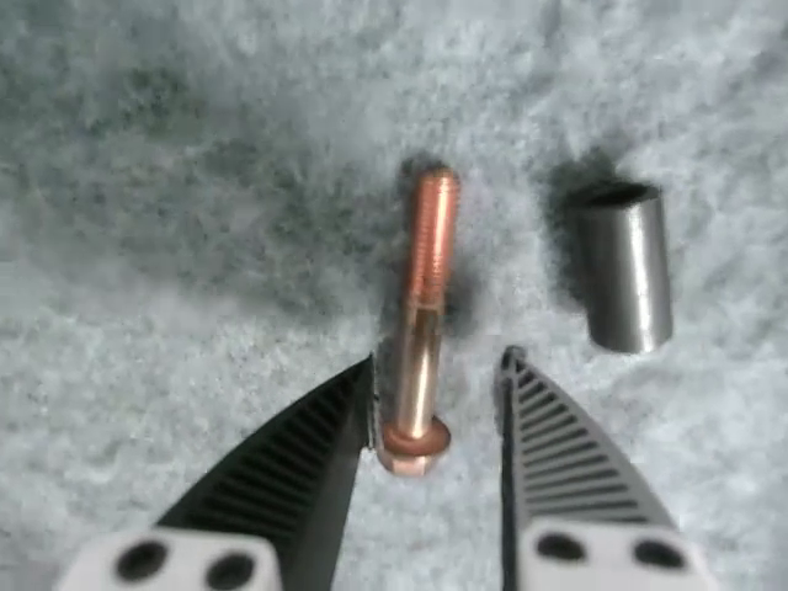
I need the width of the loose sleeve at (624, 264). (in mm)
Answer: Roughly 17mm.
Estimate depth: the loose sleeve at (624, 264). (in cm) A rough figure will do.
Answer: 11cm or so.
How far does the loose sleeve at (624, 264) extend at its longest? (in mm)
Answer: It comes to about 36mm.
